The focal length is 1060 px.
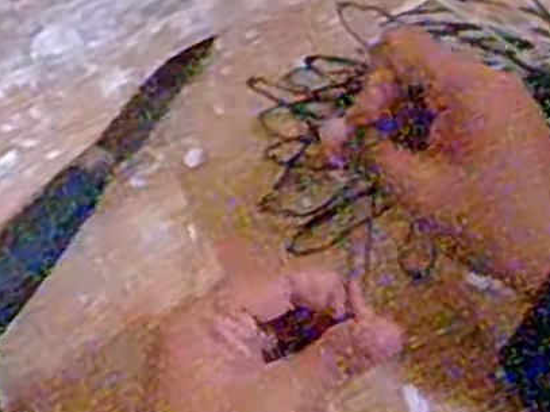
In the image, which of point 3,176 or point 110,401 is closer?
point 110,401

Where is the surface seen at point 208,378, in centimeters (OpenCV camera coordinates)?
(-2.7, 7.4, 46.5)

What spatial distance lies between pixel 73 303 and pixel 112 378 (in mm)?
43

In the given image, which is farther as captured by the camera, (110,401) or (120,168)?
(120,168)

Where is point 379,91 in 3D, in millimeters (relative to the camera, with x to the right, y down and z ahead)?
(50, -56, 510)

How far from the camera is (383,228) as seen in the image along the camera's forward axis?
1.575 feet

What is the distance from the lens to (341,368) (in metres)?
0.452

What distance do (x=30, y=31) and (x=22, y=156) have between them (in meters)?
0.080

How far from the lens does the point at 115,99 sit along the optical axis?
561mm

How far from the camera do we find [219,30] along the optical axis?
57.8 cm

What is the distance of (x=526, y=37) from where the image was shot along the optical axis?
1.674 feet

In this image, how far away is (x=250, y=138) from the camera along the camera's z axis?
529 mm

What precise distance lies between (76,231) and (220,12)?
0.493ft

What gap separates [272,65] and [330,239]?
0.106 metres

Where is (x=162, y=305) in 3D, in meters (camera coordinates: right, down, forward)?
(-0.049, 0.045, 0.490)

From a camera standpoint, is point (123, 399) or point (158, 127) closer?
point (123, 399)

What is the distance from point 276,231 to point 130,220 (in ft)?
0.227

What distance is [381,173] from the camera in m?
0.494

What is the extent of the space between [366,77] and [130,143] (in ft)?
0.392

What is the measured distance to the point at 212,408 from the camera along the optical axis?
0.457 m

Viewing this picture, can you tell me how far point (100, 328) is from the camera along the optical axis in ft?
1.596
